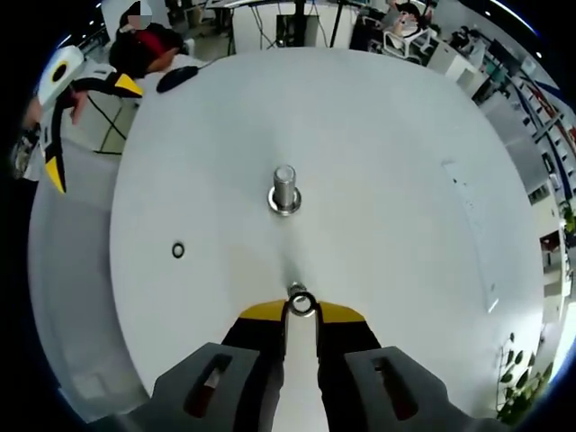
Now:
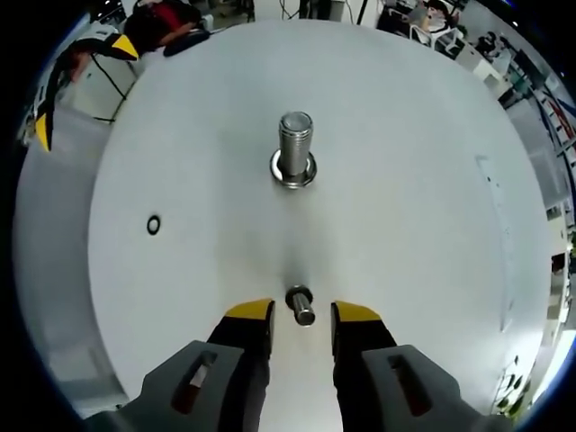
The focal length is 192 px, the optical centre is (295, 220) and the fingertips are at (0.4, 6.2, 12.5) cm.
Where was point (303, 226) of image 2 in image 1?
[296, 243]
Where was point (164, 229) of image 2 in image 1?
[187, 253]
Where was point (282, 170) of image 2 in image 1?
[276, 202]
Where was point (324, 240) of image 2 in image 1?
[313, 253]
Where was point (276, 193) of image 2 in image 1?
[273, 219]
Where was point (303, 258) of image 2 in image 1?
[299, 268]
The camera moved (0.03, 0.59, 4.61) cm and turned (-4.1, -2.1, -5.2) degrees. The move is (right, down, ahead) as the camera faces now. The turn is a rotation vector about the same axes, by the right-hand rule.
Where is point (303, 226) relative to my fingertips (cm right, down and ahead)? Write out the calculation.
Match in image 1: (296, 243)
Lens distortion: small
Corrected for the turn = (296, 243) rotated by (4.1, 2.1, 5.2) degrees = (302, 230)
Parallax in y = 230 - 226 = 4 px, too small to triangulate
Depth by eye ≈ 15.1 cm
Right of the camera = (x - centre x) * depth / focal length = (303 - 295) * 15.1 / 192 = 0.6 cm
Down from the camera = (y - centre y) * depth / focal length = (226 - 220) * 15.1 / 192 = 0.5 cm
Offset = (right, down, depth) - fingertips = (0.6, 0.5, 15.1) - (0.4, 6.2, 12.5) = (0.2, -5.7, 2.6) cm
Would the fingertips close on that exact spot? no
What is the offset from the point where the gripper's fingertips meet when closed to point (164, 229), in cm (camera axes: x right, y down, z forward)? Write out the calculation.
Match in image 1: (187, 253)
Lens distortion: too large to triangulate
Depth by eye ≈ 14.5 cm
Right of the camera ≈ -11.9 cm
Down from the camera ≈ 0.8 cm
Offset = (right, down, depth) - fingertips = (-11.9, 0.8, 14.5) - (0.4, 6.2, 12.5) = (-12.3, -5.4, 2.0) cm
Would the fingertips close on that exact spot? no
